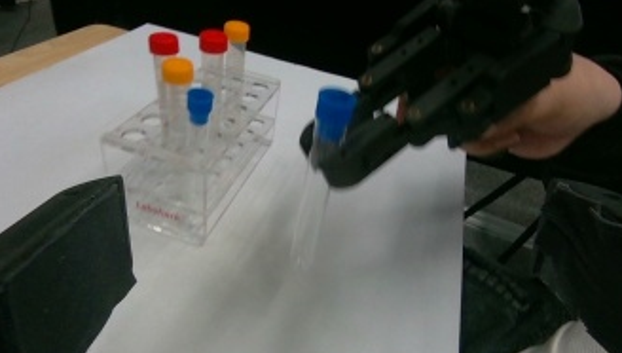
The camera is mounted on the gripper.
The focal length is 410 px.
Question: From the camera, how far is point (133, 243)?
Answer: 11.7in

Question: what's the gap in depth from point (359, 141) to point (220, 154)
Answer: 4.1in

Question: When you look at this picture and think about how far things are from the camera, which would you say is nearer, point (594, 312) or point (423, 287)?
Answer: Point (594, 312)

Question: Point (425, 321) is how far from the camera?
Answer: 11.4in

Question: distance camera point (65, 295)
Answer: 2.5in

